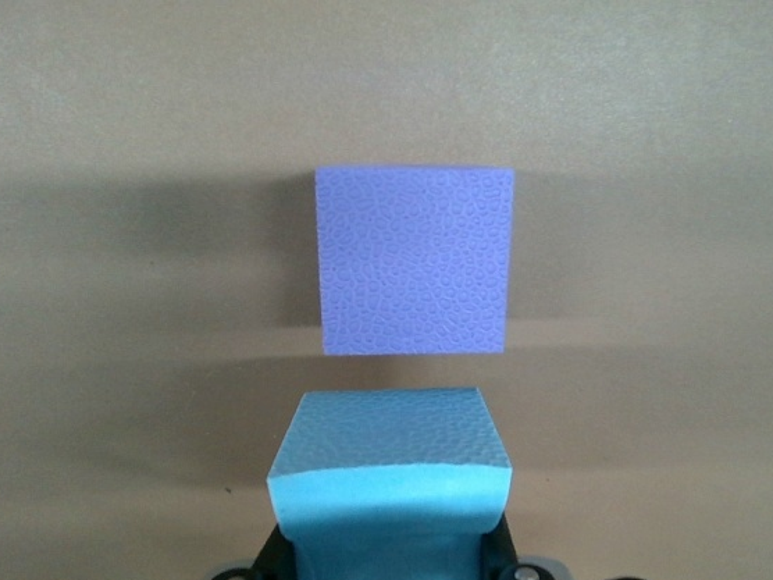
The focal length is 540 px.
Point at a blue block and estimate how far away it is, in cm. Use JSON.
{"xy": [413, 237], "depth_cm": 15.8}
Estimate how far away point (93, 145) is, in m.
0.20
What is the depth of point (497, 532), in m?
0.14
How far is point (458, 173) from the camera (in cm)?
15.4
